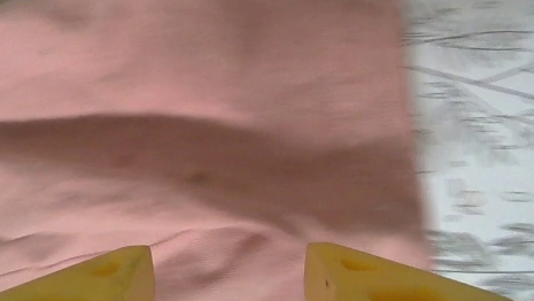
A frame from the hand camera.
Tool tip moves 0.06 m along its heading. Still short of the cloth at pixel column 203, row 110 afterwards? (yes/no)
yes
